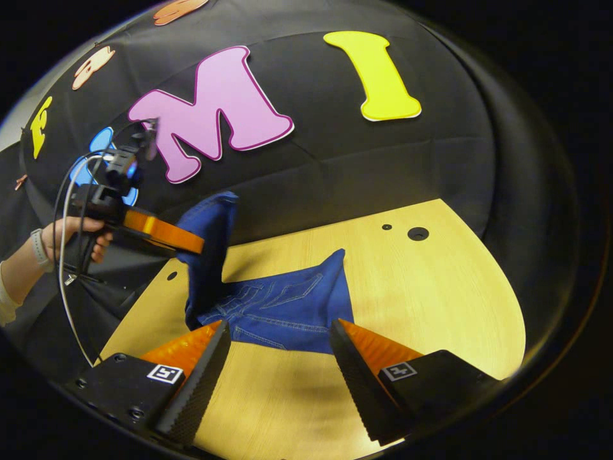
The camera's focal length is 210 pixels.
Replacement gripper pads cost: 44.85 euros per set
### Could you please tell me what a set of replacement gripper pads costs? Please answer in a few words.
44.85 euros per set

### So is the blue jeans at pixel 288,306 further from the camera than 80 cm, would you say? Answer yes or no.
no

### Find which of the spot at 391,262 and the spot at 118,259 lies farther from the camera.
the spot at 118,259

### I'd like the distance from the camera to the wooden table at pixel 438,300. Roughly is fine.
approximately 28 cm

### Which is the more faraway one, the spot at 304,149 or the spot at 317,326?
the spot at 304,149

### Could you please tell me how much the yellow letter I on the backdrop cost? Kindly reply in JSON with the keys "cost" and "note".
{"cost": null, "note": "The photo can't show what the letter cost."}

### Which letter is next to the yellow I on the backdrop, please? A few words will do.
The letter M

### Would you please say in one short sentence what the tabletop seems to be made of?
The tabletop seems to be made of light-coloured wood or a wood-look laminate.

